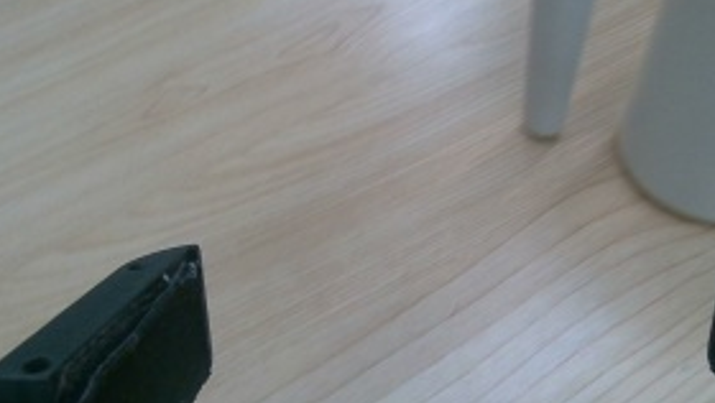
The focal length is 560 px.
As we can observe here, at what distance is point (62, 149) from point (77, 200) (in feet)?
0.111

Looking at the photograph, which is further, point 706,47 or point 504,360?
point 504,360

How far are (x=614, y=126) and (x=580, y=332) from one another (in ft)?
0.317

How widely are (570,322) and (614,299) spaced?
0.018 meters

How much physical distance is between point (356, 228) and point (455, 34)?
4.70 inches

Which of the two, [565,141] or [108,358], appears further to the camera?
[565,141]

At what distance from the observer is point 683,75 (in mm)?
164

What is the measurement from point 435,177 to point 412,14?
10.6cm

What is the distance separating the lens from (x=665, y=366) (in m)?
0.171

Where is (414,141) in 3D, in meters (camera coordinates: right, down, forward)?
(0.025, -0.026, 0.240)

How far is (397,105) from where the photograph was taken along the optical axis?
25.3 cm

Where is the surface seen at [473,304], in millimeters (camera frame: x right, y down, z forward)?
(42, 37, 193)

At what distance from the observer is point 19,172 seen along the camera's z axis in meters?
0.261

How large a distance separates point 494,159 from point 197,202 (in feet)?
0.408

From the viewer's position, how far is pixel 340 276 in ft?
0.680

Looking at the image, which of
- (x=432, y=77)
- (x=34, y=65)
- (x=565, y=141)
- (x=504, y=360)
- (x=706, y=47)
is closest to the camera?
(x=706, y=47)

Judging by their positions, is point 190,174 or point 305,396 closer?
point 305,396

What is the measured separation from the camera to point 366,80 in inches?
10.42

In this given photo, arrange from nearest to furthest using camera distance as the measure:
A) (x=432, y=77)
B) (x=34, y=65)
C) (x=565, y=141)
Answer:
(x=565, y=141), (x=432, y=77), (x=34, y=65)

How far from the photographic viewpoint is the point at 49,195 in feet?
0.821

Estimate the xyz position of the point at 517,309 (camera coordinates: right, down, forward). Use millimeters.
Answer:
(56, 38, 190)

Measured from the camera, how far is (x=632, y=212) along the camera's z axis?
0.205 m

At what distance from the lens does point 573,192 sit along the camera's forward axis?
0.701 feet
